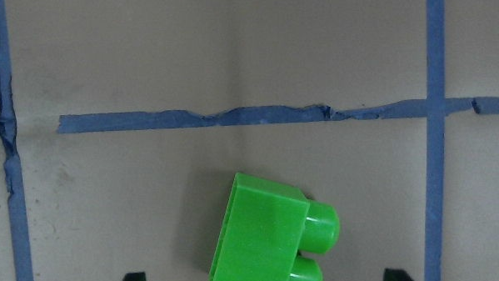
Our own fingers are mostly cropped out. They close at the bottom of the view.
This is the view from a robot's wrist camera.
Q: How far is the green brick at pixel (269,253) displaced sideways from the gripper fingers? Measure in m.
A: 0.005 to the right
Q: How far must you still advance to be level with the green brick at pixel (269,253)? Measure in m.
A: 0.030
